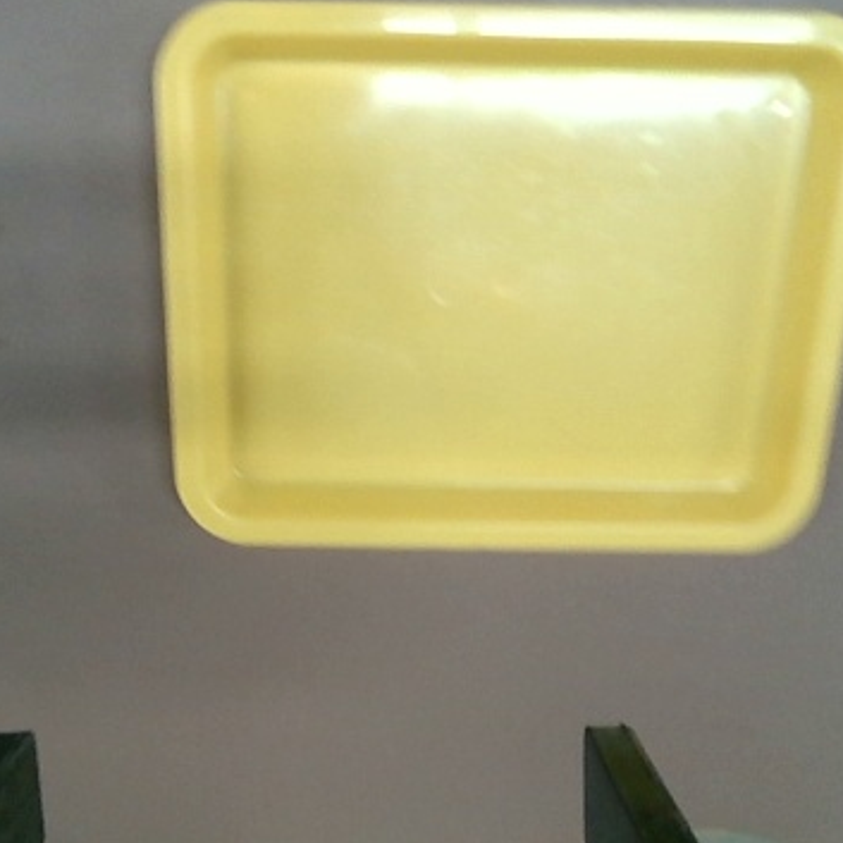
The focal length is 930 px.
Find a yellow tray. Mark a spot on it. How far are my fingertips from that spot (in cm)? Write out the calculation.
Where the fingertips would meet: at (312, 743), depth ≈ 16.4 cm
Yellow tray: at (514, 271), depth ≈ 46.8 cm
Ahead = object depth − fingertip depth = 46.8 − 16.4 = 30.4 cm
Right of the fingertips ≈ 8.2 cm
Down from the fingertips ≈ -12.9 cm
Distance = √(ahead² + right² + down²) = √(30.4² + 8.2² + (-12.9)²) = 34.0 cm
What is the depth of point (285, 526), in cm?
48.8
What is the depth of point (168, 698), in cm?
54.7
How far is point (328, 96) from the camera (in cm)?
44.3
